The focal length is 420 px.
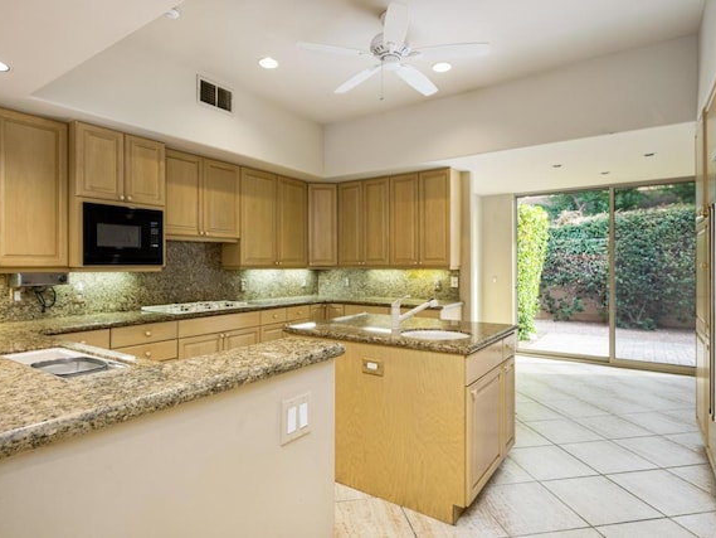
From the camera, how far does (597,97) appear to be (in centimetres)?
340

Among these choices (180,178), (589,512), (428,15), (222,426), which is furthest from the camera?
(180,178)

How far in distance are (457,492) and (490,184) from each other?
4.13 m

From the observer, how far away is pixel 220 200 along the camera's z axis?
4.19 metres

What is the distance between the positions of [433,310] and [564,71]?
2433mm

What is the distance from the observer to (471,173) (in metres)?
4.74

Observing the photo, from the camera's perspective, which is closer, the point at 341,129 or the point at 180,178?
the point at 180,178

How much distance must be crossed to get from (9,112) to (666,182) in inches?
256

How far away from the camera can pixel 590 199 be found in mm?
5605

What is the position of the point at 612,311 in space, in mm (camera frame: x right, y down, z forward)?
(3246, 547, 5399)

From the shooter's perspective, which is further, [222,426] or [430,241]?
[430,241]

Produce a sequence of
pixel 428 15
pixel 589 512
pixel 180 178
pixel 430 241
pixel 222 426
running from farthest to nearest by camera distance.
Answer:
pixel 430 241 > pixel 180 178 > pixel 428 15 > pixel 589 512 > pixel 222 426

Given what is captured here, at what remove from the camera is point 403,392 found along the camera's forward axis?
7.51 ft

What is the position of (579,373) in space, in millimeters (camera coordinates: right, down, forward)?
(2664, 1257, 5083)

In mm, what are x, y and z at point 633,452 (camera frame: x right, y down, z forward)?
(1940, 1294, 2976)

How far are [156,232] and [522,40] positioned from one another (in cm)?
323

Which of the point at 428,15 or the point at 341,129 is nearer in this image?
the point at 428,15

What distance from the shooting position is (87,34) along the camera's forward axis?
6.27 feet

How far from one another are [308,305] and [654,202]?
441 cm

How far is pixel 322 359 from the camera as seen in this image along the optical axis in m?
1.30

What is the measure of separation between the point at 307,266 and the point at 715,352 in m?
4.03

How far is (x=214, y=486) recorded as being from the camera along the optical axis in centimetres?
102

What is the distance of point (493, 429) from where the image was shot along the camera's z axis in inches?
97.0
